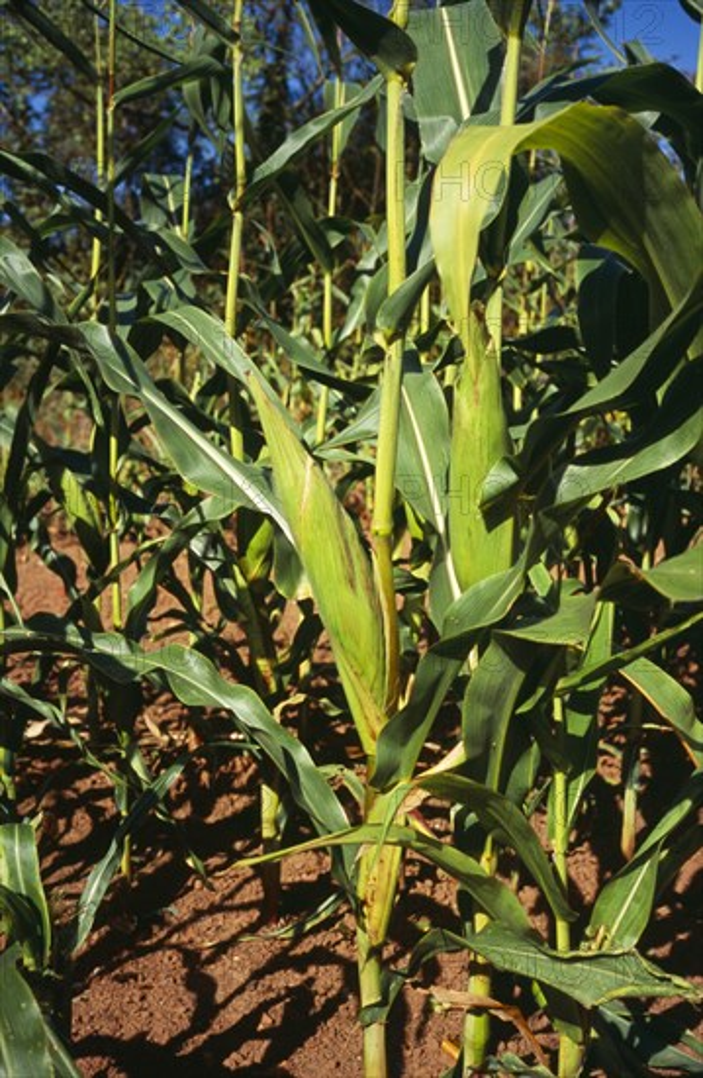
The thick green stem at [502, 534] appears at a camera distance of 1.32 metres.
The direct distance between the thick green stem at [502, 534] and the corn cob in husk at [331, 567] works out to 0.15 metres.
Comparing how far the spot at [96, 524] and the corn cob in husk at [331, 567] are from the camera, the farther is the spot at [96, 524].
From the lens, the spot at [480, 532] is about 1.32 metres away.
The spot at [373, 30] lies at roughly 1.26 metres from the camera.
From the viewpoint of this photo, the spot at [333, 573] is 1.29 metres away.
